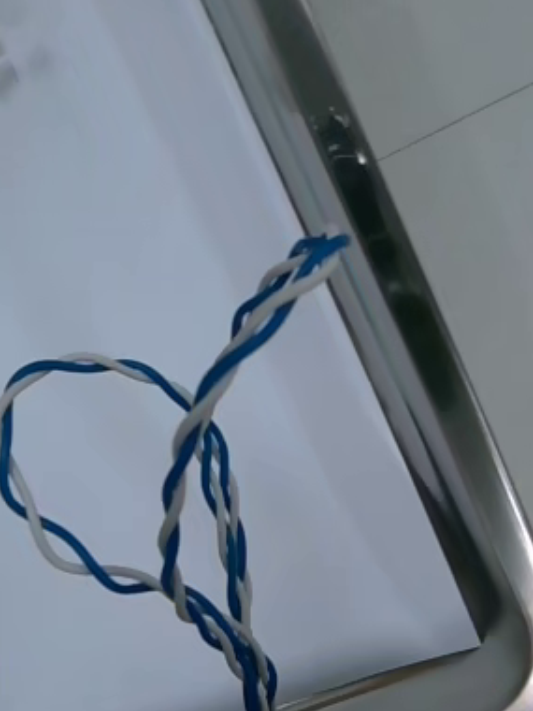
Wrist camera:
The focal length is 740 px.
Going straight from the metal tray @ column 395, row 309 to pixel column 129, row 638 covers 144mm.
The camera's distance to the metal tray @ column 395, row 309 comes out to 187mm.
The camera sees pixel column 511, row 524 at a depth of 199mm.
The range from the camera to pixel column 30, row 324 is 224mm.
